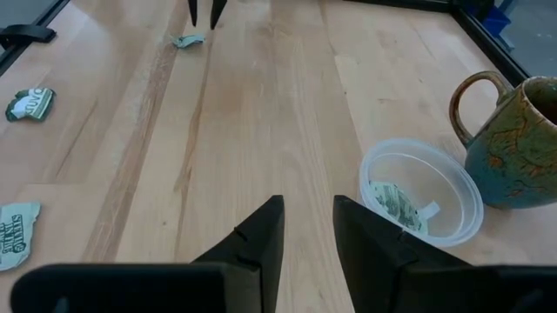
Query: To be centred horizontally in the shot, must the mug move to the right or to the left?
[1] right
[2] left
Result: 2
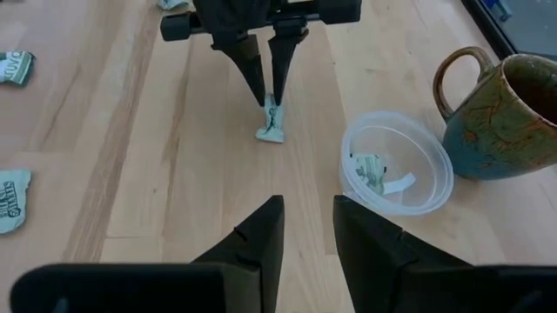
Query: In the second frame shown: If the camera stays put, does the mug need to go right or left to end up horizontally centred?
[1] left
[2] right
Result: 1
